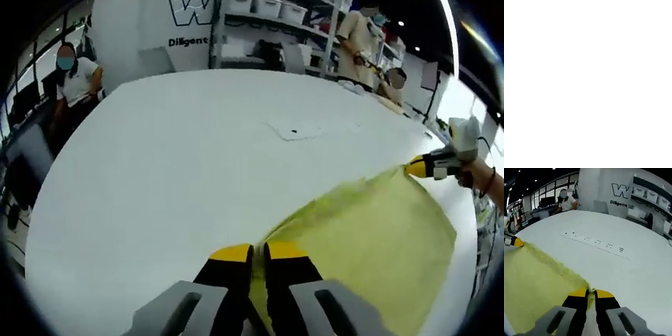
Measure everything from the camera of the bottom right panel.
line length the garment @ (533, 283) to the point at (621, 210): 8.1 feet
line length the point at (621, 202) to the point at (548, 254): 7.9 feet
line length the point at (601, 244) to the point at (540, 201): 9.4 feet
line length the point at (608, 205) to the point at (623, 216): 1.9 feet
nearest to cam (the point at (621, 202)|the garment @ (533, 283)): The garment @ (533, 283)
